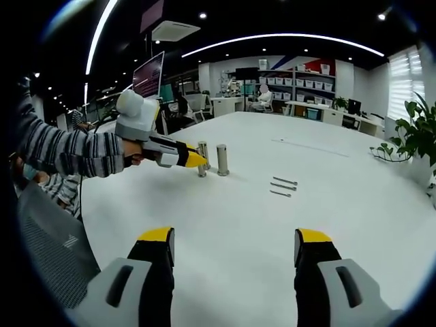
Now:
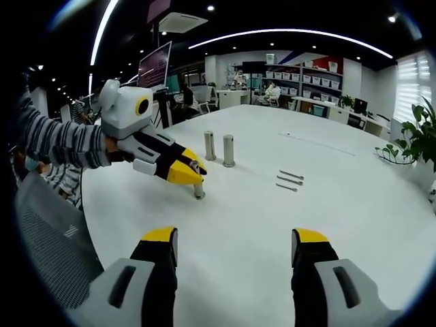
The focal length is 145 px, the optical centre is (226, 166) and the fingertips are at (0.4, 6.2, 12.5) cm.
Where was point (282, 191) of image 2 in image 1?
[276, 197]
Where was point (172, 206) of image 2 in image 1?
[170, 213]
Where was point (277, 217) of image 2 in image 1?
[272, 223]
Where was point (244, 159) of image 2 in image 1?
[238, 167]
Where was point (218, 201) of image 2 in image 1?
[213, 209]
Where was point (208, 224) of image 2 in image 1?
[205, 230]
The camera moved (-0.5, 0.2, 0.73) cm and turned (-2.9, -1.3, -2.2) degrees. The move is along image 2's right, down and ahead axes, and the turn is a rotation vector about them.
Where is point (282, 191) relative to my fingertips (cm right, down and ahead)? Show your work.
In image 1: (276, 197)
Lens distortion: small
With the camera's turn undone = (276, 197) rotated by (2.9, 1.3, 2.2) degrees = (278, 192)
Parallax in x = 278 − 282 = -4 px, too small to triangulate
Estimated depth ≈ 23.0 cm
Right of the camera ≈ 9.4 cm
Down from the camera ≈ 4.2 cm
Offset = (right, down, depth) − fingertips = (9.4, 4.2, 23.0) − (0.4, 6.2, 12.5) = (9.0, -2.0, 10.5) cm
Between the fingers? no
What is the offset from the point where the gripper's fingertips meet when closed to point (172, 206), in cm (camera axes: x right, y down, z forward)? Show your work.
In image 1: (170, 213)
Lens distortion: small
With the camera's turn undone = (170, 213) rotated by (2.9, 1.3, 2.2) degrees = (173, 203)
Parallax in y = 203 − 206 = -3 px, too small to triangulate
Estimated depth ≈ 20.6 cm
Right of the camera ≈ -8.4 cm
Down from the camera ≈ 6.2 cm
Offset = (right, down, depth) − fingertips = (-8.4, 6.2, 20.6) − (0.4, 6.2, 12.5) = (-8.8, 0.0, 8.1) cm
Between the fingers? no
